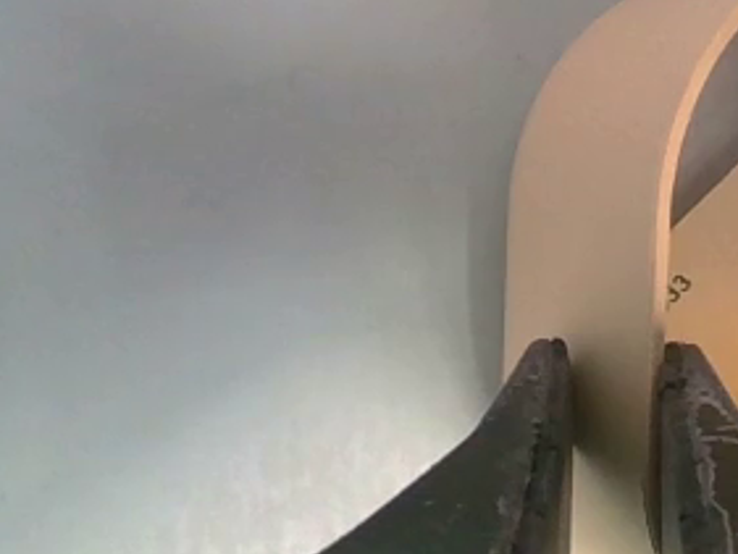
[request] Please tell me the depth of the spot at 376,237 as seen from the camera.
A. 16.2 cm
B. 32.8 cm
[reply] A
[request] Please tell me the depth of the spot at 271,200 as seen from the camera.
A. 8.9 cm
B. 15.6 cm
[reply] B
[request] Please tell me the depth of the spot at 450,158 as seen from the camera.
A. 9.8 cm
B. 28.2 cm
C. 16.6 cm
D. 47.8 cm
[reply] C
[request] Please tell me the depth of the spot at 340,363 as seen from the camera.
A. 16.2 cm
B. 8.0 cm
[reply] A
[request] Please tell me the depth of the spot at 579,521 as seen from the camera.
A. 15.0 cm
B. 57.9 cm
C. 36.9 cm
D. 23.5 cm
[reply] A
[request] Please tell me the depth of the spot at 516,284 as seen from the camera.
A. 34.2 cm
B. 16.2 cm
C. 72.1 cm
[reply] B
